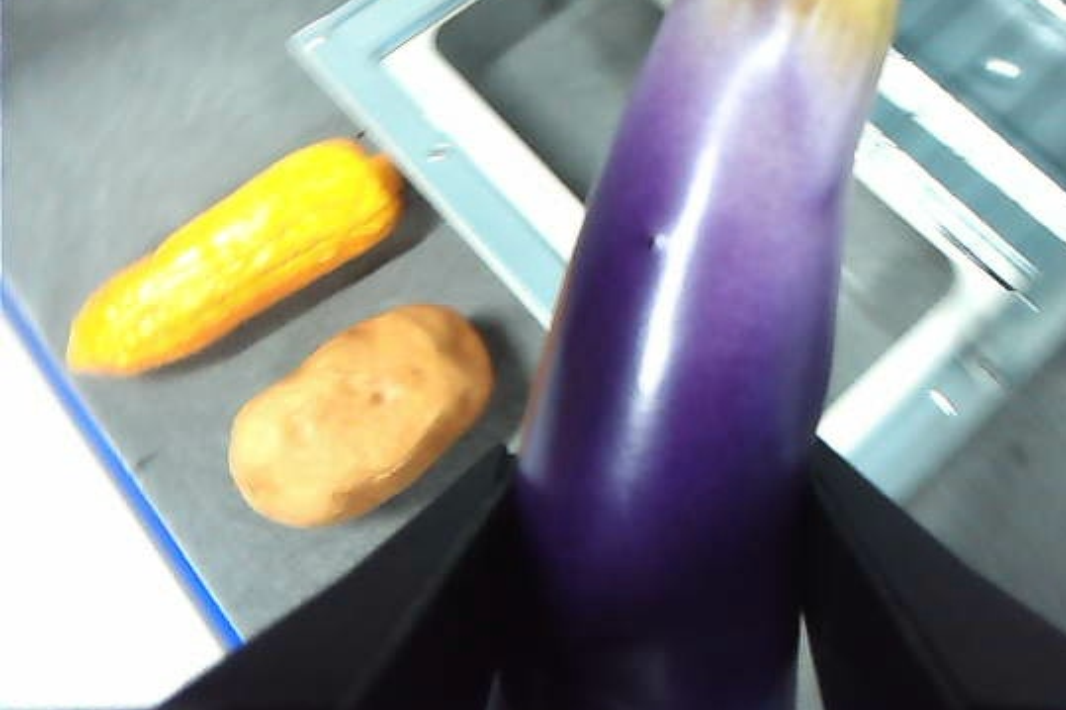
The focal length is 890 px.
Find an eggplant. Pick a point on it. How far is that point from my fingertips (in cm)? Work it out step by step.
Where the fingertips would meet: pixel (655, 468), depth ~ 12.3 cm
Eggplant: pixel (693, 376), depth ~ 8.6 cm
Ahead = object depth - fingertip depth = 8.6 - 12.3 = -3.7 cm
Right of the fingertips ~ 0.3 cm
Down from the fingertips ~ -1.8 cm
Distance = sqrt(ahead**2 + right**2 + down**2) = sqrt((-3.7)**2 + 0.3**2 + (-1.8)**2) = 4.1 cm
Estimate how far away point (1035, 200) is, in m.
0.33
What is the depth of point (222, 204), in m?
0.36
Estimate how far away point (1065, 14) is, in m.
0.37
